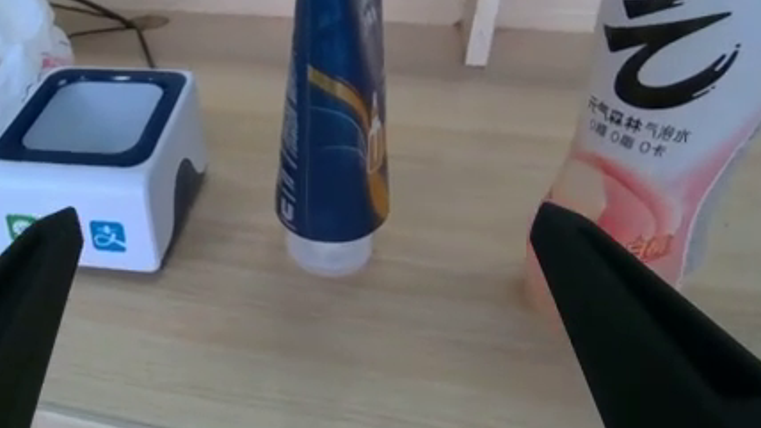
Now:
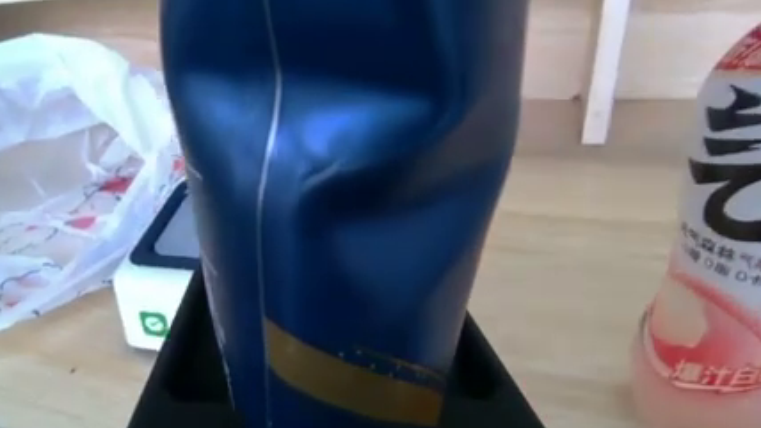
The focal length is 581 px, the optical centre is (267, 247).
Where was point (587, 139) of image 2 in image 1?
[470, 60]
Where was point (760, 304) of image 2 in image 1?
[657, 176]
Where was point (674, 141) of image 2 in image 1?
[549, 66]
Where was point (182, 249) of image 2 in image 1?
[60, 143]
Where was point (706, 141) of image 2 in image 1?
[626, 2]
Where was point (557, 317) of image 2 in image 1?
[451, 219]
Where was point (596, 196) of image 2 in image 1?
[481, 112]
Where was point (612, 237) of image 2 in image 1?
[497, 148]
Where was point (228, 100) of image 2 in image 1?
out of view
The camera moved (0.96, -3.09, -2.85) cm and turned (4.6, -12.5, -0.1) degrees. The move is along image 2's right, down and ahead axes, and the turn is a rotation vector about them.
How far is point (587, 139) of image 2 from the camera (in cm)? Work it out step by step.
Match in image 1: (470, 60)
Lens distortion: small
With the camera's turn undone = (470, 60) rotated by (-4.6, 12.5, 0.1) degrees = (620, 94)
Shift in y = 94 - 139 = -45 px
Pixels from centre = 94 - 247 = -153 px
Depth = (focal length × move down - pixels from centre × move ahead) / shift = (581 × (-3.09) - (-153) × (-2.85)) / (-45) = (-1795.29 - 436.05) / (-45) = -2231.34 / (-45) = 49.6 cm
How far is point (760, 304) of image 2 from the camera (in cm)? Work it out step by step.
Match in image 1: (657, 176)
Lens distortion: small
With the camera's turn undone = (657, 176) rotated by (-4.6, 12.5, 0.1) degrees = (872, 215)
Shift in x = 872 - 760 = 112 px
Pixels from centre = 872 - 267 = 605 px
Depth = (focal length × move right - pixels from centre × move ahead) / shift = (581 × 0.96 - 605 × (-2.85)) / 112 = (557.76 - (-1724.25)) / 112 = 2282.01 / 112 = 20.4 cm
